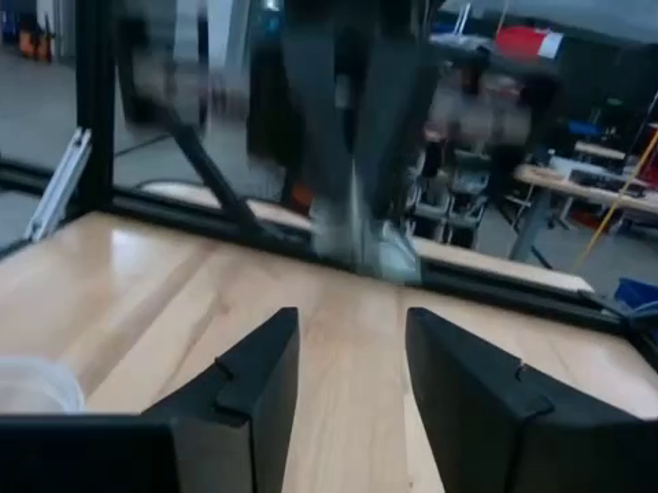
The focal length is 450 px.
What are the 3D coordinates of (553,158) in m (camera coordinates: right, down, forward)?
(1.135, -0.449, 2.296)

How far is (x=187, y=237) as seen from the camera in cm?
58.3

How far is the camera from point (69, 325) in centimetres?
37.4

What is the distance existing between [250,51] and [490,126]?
107 mm

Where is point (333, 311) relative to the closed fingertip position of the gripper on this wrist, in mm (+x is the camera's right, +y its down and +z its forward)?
(-1, 53, 382)

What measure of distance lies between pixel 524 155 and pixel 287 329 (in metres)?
0.160

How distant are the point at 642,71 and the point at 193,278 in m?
4.295

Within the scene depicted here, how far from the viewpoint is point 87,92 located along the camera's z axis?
1.738ft

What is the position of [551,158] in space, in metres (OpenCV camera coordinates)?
(1.121, -0.446, 2.282)

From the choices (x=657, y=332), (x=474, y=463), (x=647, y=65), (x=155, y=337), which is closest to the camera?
(x=474, y=463)

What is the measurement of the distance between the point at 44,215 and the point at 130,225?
0.103m

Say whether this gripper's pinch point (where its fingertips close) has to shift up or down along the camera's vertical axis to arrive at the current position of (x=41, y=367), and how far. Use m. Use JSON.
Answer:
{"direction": "down", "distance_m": 0.054}

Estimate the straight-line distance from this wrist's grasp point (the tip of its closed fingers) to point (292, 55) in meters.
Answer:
0.110

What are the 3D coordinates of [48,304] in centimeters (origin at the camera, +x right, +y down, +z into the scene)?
(-25.8, 5.4, 39.3)

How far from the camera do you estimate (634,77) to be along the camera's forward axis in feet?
11.809

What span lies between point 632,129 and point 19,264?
4354 mm

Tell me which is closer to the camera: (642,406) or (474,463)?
(474,463)

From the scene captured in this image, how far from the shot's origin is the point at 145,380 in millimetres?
337

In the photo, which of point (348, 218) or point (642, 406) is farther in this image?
point (642, 406)

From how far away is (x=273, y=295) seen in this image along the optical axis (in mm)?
495

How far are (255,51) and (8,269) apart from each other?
40.4cm

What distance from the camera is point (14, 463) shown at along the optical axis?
0.113 feet

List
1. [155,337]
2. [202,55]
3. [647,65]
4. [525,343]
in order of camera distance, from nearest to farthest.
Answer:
[202,55] < [155,337] < [525,343] < [647,65]

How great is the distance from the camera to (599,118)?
370.6 cm

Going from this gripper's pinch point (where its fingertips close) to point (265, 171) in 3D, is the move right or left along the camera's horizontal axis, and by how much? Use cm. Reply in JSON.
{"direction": "left", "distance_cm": 3.3}

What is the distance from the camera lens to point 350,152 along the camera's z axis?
15.1 centimetres
